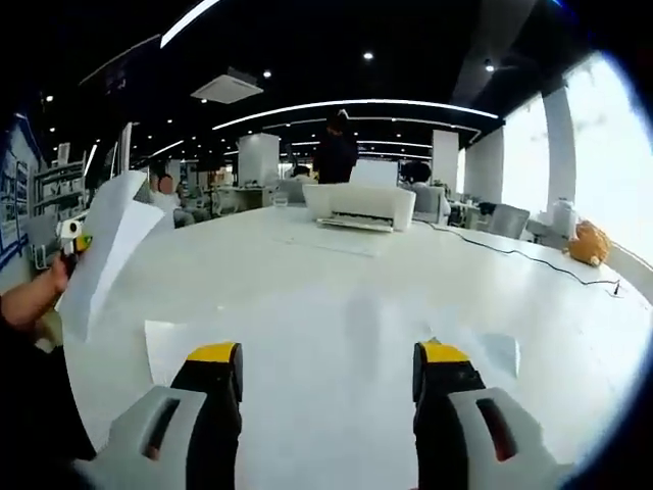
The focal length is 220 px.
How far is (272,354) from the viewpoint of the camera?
191mm

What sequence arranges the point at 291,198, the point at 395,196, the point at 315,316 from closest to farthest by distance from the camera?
1. the point at 315,316
2. the point at 395,196
3. the point at 291,198

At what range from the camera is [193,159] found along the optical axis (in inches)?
188.68

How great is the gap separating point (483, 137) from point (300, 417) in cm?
607.7

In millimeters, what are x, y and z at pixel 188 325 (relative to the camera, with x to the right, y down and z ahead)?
(-173, 96, 215)

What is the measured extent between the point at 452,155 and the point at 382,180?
4.966 m

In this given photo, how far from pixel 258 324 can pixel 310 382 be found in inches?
4.18

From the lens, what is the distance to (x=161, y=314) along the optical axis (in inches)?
8.76

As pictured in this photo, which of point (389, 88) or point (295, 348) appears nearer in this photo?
point (295, 348)

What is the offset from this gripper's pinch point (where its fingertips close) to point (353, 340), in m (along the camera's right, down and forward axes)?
(0.017, 0.045, 0.090)

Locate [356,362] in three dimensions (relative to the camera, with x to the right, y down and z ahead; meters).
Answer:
(0.028, 0.110, 0.185)

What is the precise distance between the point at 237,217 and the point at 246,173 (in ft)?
17.153

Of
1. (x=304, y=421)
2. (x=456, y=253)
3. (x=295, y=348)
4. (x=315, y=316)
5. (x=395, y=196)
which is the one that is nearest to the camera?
(x=304, y=421)

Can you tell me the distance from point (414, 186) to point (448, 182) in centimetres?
367.4

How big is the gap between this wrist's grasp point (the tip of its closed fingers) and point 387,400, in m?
0.081

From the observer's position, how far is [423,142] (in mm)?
5083

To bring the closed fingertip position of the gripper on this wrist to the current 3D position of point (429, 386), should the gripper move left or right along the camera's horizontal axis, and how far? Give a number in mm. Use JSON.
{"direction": "right", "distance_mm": 26}

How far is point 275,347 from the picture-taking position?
0.202 meters

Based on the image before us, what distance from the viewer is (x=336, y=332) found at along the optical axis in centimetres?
23.2

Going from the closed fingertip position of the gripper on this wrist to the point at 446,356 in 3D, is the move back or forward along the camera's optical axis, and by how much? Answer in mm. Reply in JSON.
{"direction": "back", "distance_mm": 51}

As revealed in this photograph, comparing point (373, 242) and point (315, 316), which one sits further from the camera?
point (373, 242)

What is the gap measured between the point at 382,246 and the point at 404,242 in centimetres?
9.5

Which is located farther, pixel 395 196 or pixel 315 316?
pixel 395 196

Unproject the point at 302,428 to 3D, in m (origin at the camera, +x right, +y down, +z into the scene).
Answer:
(-0.018, 0.131, 0.115)

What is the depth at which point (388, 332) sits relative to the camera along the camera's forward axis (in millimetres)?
230

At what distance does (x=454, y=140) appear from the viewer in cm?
428.4

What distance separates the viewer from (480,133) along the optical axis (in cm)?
380.4
